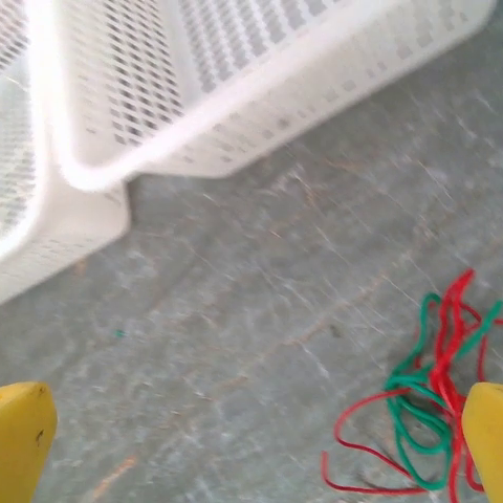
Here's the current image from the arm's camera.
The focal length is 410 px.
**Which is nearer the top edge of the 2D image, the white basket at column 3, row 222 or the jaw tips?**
The white basket at column 3, row 222

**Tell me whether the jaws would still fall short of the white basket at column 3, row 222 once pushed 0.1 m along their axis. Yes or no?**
Yes

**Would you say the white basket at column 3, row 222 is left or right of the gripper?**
Left

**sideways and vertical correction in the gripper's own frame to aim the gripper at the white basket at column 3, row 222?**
Left: 0.267 m, then down: 0.090 m

